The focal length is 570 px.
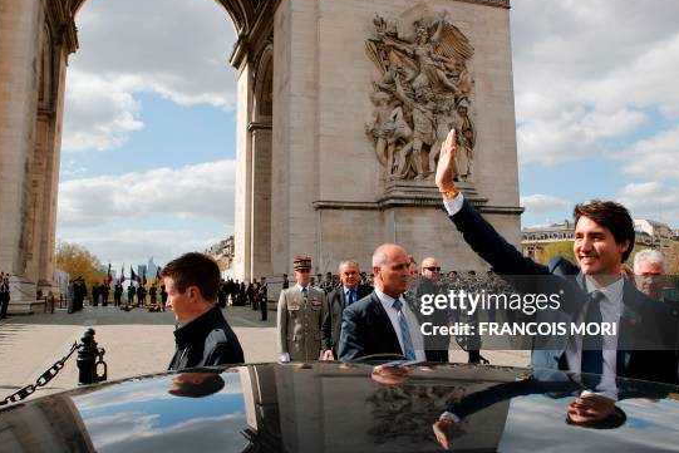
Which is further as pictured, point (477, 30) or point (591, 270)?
point (477, 30)

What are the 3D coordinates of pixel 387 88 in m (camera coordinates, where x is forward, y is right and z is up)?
(17.59, 1.46, 4.24)

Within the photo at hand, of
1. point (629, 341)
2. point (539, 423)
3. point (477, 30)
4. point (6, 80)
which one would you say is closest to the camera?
point (539, 423)

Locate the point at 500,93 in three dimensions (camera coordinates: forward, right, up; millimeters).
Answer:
(19019, 5327, 4414)

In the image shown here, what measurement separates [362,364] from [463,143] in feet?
56.5

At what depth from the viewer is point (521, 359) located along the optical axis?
9241mm

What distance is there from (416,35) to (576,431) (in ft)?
59.8

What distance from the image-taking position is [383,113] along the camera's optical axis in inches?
692

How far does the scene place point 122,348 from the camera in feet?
31.8

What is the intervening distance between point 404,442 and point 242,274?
24091 mm

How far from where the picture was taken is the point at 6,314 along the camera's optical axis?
16.0 metres

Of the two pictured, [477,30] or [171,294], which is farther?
[477,30]

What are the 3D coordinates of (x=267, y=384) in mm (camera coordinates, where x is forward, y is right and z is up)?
(1524, -191, -421)

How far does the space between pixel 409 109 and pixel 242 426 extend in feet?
55.7

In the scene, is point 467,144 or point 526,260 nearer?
point 526,260

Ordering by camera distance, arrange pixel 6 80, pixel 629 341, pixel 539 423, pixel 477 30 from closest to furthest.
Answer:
pixel 539 423, pixel 629 341, pixel 6 80, pixel 477 30

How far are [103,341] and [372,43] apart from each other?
11.9 m

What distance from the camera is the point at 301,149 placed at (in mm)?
17199

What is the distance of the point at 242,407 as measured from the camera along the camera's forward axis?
133 centimetres

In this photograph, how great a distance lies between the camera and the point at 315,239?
16.8 m

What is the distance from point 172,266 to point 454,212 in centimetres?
134

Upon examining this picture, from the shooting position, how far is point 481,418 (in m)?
1.20

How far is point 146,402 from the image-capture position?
4.57 ft
